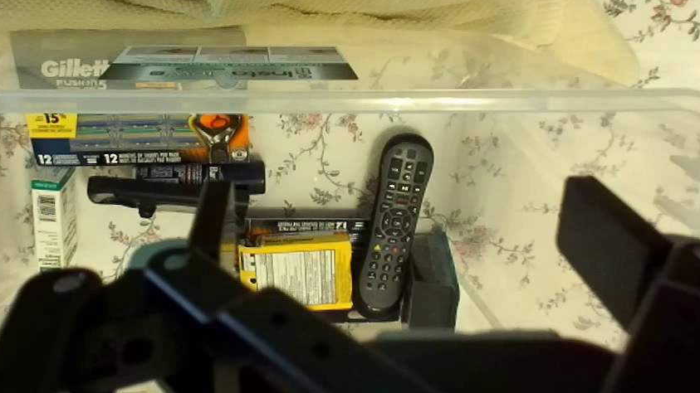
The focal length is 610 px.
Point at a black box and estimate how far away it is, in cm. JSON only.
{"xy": [433, 289], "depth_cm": 55.9}
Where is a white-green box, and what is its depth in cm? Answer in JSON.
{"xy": [53, 221], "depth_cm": 58.0}
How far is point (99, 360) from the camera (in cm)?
11.1
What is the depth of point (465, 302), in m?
0.661
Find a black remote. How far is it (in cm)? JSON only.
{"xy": [395, 221], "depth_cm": 58.3}
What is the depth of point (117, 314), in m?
0.110
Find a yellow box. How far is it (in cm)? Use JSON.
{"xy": [302, 272], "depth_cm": 59.8}
